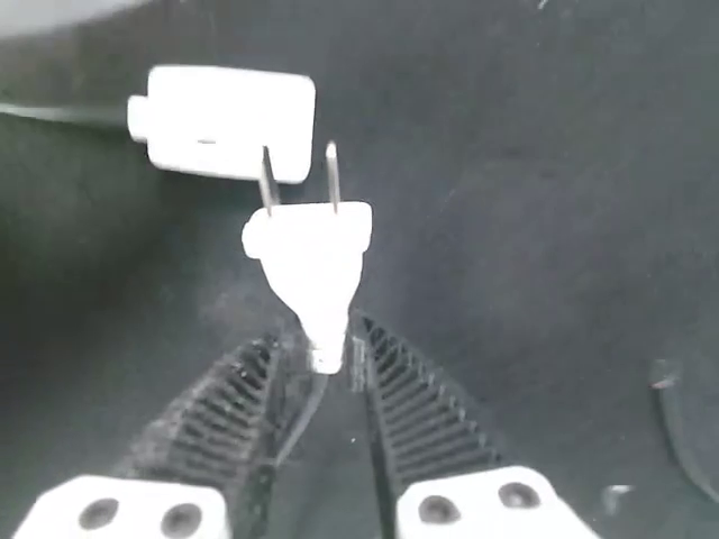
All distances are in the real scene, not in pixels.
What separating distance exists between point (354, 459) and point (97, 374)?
0.098 m

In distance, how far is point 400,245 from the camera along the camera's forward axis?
0.612 feet

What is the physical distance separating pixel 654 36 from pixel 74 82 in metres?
0.203

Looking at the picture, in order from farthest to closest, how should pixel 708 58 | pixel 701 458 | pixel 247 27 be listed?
pixel 701 458 > pixel 708 58 > pixel 247 27

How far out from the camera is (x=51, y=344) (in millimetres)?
177

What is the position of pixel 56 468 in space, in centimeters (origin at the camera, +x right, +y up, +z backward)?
(-10.6, -7.4, -18.3)

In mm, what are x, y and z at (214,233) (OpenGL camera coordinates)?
(-49, 11, -178)

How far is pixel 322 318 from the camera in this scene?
128 mm

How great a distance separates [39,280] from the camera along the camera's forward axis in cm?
17.3

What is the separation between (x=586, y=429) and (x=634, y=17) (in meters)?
0.157

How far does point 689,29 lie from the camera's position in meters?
0.188

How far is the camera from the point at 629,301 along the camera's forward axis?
0.200 metres

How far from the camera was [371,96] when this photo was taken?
0.178 m

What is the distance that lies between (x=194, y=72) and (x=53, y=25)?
4.9cm

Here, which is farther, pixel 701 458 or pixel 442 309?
pixel 701 458

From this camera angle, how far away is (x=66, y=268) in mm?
174

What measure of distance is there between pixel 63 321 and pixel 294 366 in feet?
0.330

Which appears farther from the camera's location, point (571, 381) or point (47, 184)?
point (571, 381)

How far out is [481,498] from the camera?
75 millimetres

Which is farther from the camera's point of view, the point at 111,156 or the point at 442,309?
the point at 442,309

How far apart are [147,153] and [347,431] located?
0.123m

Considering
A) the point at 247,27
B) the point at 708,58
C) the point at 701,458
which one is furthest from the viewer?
the point at 701,458

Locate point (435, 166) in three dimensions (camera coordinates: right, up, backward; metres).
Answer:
(0.030, 0.035, -0.184)
